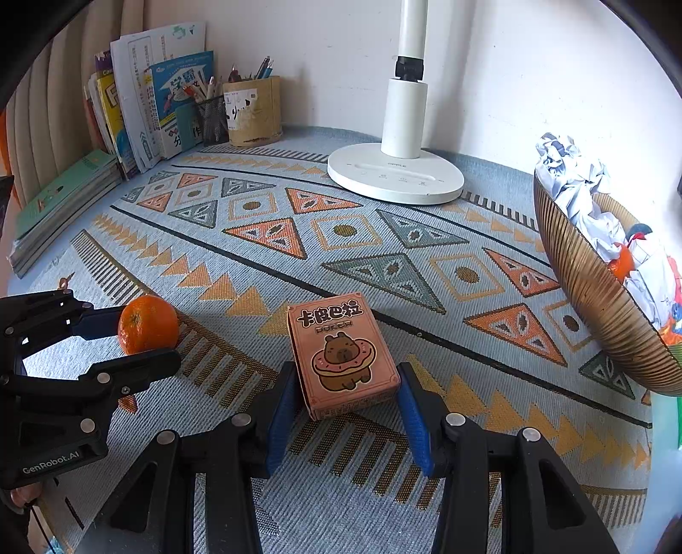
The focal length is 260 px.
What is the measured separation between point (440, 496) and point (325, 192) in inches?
10.04

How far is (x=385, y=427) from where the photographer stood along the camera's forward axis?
4.36 inches

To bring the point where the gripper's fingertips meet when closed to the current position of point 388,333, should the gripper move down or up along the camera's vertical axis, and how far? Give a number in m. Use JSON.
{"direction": "up", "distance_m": 0.019}

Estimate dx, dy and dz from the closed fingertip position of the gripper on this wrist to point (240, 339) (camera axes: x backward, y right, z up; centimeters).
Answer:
(-1.0, -5.9, 1.6)

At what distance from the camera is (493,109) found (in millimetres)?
230

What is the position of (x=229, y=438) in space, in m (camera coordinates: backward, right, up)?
(-0.066, -0.034, -0.041)

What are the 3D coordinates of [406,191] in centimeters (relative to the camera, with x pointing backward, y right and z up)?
(-21.9, 5.6, 10.0)

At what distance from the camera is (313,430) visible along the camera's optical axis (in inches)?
4.31

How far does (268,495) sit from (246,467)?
4.4cm

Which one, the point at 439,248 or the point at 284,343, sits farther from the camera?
the point at 439,248

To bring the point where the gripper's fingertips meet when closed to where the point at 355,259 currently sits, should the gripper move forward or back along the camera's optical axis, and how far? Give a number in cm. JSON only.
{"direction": "forward", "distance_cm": 5.2}

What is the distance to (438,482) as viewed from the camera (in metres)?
0.093

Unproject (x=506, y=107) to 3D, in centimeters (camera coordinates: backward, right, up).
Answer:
(-21.7, 20.6, 24.9)

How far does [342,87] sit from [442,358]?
39.5 centimetres

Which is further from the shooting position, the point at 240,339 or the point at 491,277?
the point at 491,277

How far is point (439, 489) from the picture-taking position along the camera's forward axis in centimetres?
9.0

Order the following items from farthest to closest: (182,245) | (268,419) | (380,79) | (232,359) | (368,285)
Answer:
(380,79) > (182,245) > (368,285) > (232,359) > (268,419)

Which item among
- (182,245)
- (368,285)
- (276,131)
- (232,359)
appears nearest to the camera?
(232,359)

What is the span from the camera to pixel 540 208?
14.9 centimetres

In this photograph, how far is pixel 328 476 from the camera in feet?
0.315

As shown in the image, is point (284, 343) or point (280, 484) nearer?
point (280, 484)

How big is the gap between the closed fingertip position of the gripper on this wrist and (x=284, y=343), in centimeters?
3.7

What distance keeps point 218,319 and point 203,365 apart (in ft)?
0.102

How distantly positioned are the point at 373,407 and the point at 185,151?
0.550m

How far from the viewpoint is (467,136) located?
277mm

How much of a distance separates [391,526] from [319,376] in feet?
0.249

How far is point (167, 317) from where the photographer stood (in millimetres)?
120
